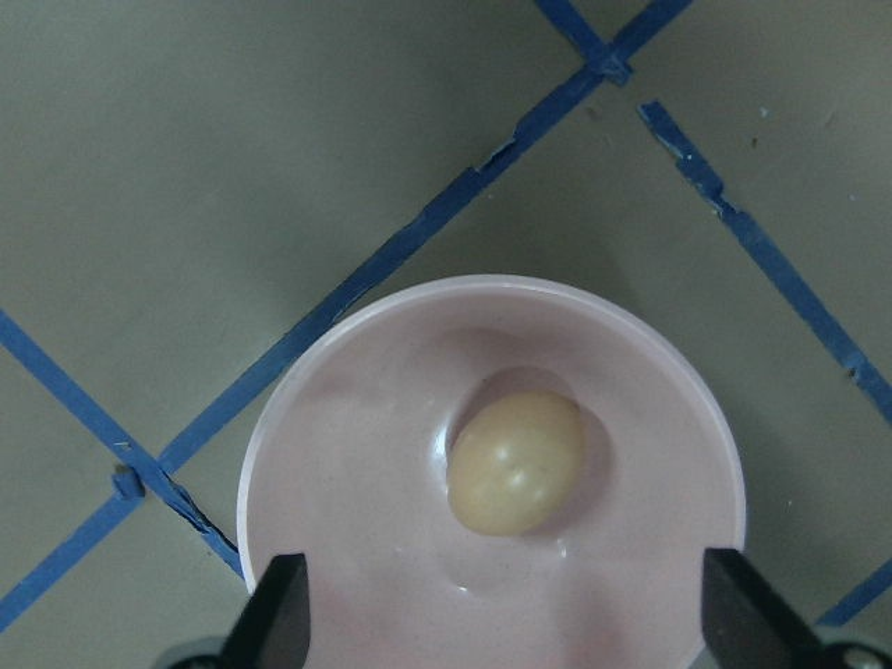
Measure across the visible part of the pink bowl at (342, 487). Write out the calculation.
Physical span ≈ 14.5 cm
Edges: (243, 472), (740, 472)
Apparent span = 740 − 243 = 497 px
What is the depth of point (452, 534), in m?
0.25
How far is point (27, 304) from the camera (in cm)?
24.8
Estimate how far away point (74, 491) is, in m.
0.26
